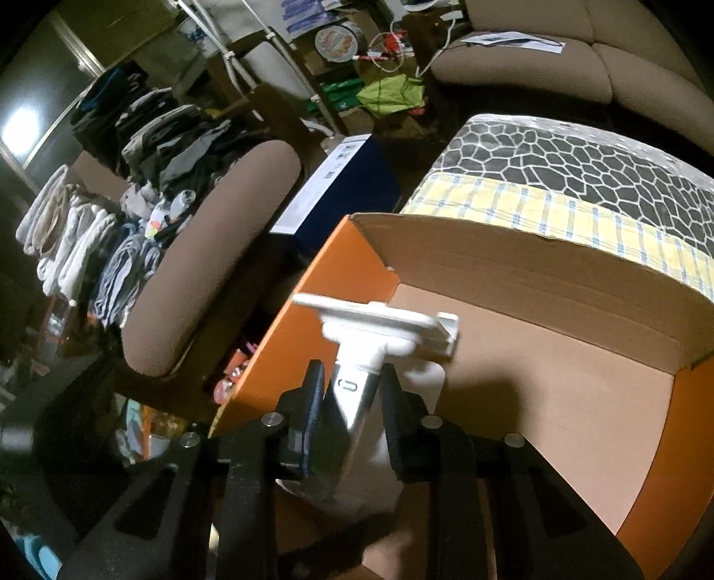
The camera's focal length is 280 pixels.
**Question:** Which is the more distant of the dark blue carton at (338, 191) and the white phone stand at (357, 392)?
Options: the white phone stand | the dark blue carton
**Answer:** the dark blue carton

**Question:** If I'm looking through this camera, how far away is the surface at (399, 139)?
Options: 2.034 m | 0.635 m | 1.137 m
**Answer:** 1.137 m

**Question:** what depth is the surface at (415, 175) at
Options: 0.522 m | 1.763 m | 0.284 m | 0.959 m
**Answer:** 0.959 m

